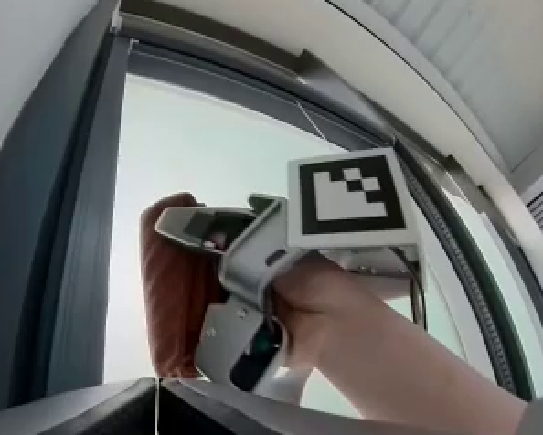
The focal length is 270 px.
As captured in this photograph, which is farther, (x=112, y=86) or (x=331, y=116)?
(x=331, y=116)

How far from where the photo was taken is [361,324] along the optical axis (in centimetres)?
15.1

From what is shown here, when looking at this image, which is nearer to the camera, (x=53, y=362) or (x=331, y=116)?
(x=53, y=362)

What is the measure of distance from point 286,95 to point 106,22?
0.41 meters

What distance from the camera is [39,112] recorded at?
15.4cm

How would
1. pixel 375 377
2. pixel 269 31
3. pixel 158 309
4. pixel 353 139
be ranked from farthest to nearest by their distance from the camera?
pixel 269 31 > pixel 353 139 > pixel 158 309 > pixel 375 377

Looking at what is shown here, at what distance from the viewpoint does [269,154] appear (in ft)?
1.90

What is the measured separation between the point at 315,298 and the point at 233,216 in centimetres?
7.2

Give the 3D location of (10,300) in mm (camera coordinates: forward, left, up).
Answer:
(78, 109, -36)

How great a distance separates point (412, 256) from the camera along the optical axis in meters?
0.15

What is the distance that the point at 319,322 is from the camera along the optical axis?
0.16 m

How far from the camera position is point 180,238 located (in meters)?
0.19

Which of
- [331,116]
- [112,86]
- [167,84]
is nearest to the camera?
[112,86]

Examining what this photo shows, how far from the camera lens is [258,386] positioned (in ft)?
0.46

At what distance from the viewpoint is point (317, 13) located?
124.9 cm

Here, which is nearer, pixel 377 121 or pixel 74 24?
pixel 74 24

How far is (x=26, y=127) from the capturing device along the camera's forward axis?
13.9 cm

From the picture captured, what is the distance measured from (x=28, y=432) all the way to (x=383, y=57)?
6.287 feet

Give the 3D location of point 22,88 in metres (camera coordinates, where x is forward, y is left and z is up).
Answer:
(0.145, 0.180, 0.110)

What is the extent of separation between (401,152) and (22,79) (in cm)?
96.8

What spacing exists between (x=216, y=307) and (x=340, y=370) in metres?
0.08

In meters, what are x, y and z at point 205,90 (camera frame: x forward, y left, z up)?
(0.587, 0.130, 0.287)

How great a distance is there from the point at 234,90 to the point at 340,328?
0.58m
